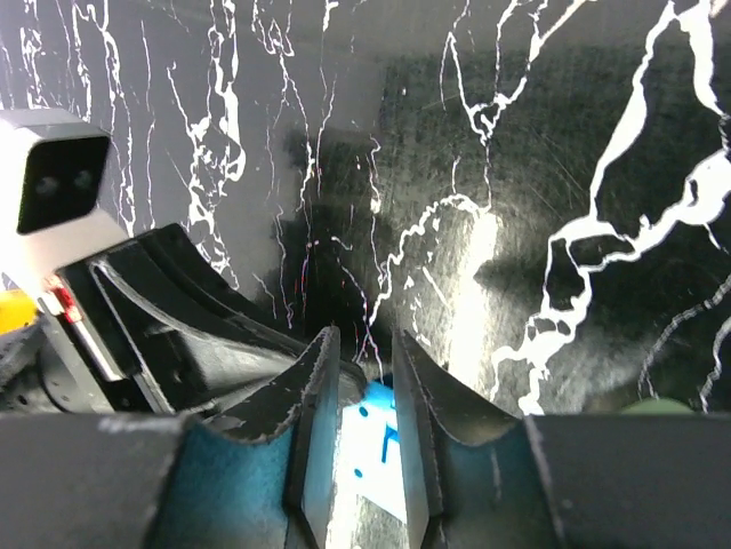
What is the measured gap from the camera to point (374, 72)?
185mm

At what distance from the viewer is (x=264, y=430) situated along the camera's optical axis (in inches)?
2.72

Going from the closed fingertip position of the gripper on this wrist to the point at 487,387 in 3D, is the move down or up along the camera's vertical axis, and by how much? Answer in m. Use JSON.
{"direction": "down", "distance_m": 0.025}

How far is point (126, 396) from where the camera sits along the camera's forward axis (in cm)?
19.1

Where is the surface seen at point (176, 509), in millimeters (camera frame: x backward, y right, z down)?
(-39, -17, 20)

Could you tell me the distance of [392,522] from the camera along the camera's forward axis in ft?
0.771

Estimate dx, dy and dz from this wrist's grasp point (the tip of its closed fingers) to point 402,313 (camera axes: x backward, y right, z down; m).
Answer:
(-0.053, 0.016, -0.004)

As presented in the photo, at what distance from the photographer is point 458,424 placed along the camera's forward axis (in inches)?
2.82

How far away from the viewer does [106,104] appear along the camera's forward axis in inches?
13.03

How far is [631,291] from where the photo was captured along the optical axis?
143mm

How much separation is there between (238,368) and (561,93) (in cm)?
16.3

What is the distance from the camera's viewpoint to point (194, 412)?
0.192 meters

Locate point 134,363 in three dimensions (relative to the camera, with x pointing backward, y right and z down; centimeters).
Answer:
(-18.2, -9.7, 3.4)

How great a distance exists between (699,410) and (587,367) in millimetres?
34

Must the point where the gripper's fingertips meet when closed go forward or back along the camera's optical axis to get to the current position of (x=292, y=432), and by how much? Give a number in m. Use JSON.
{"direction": "back", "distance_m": 0.073}

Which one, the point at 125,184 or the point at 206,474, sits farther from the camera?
the point at 125,184

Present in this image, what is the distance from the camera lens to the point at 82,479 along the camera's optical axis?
0.031m

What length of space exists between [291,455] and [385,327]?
0.136 metres

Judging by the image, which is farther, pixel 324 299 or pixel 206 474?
pixel 324 299

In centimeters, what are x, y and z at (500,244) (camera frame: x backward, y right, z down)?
(-16.7, 4.9, -1.3)

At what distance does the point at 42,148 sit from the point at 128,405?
0.355ft

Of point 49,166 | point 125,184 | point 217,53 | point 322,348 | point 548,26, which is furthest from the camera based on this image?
point 125,184

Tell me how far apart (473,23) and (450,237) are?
7.7 centimetres

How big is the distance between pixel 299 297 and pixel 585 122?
0.158m

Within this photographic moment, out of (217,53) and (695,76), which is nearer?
(695,76)

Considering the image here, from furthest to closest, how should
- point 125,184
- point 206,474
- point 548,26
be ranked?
1. point 125,184
2. point 548,26
3. point 206,474

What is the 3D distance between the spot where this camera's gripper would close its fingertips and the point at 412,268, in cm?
5.4
